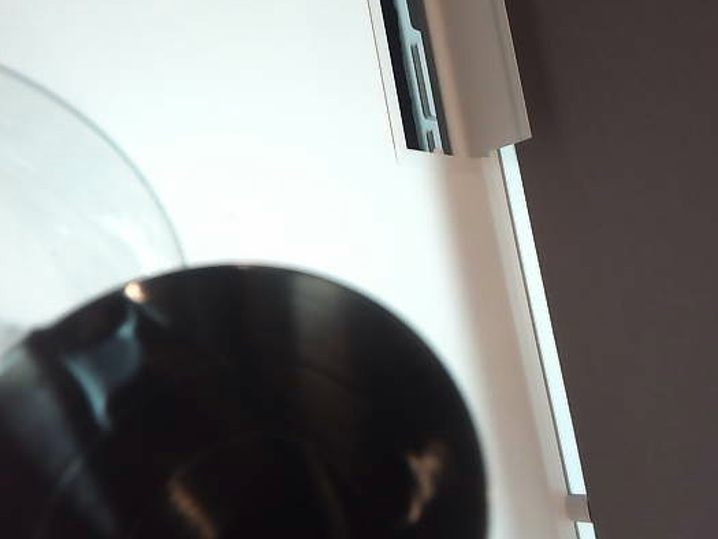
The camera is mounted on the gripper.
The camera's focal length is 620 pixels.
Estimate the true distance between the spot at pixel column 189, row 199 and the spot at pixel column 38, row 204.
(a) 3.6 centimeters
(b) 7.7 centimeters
(b)
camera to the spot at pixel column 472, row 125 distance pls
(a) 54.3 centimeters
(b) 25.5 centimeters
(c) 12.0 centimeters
(a)
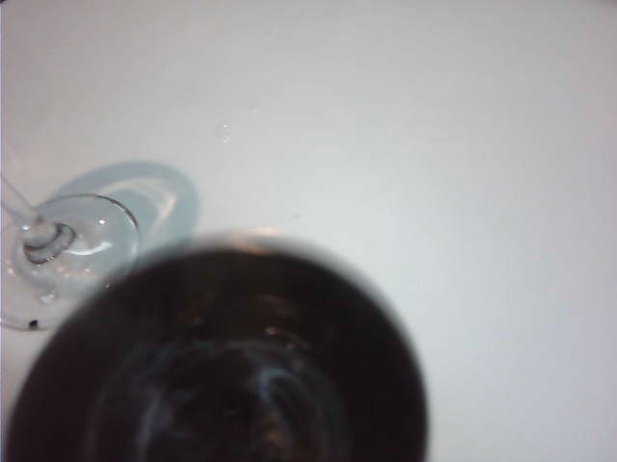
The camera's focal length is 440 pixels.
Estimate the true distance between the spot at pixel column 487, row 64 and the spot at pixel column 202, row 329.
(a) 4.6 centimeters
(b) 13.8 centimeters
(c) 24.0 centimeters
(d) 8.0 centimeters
(c)
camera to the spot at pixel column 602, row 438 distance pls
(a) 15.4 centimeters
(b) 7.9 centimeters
(a)
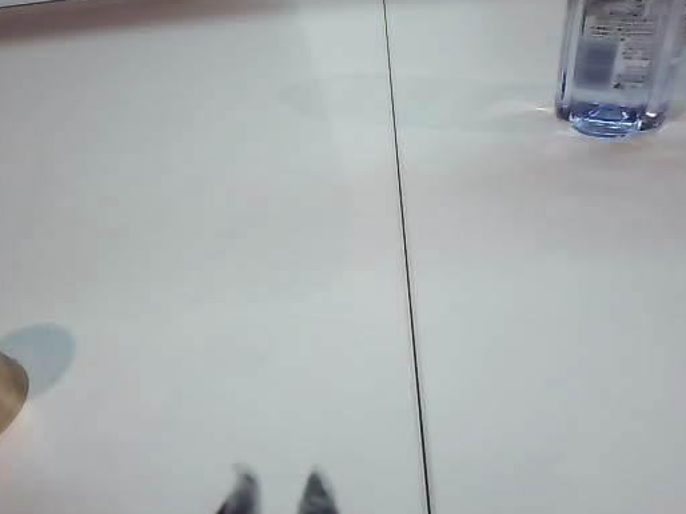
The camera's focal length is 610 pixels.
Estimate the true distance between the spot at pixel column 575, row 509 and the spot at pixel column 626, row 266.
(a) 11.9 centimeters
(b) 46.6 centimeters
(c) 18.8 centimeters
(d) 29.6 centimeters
(a)
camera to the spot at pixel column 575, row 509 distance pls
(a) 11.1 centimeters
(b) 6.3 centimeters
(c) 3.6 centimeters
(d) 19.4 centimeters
(d)
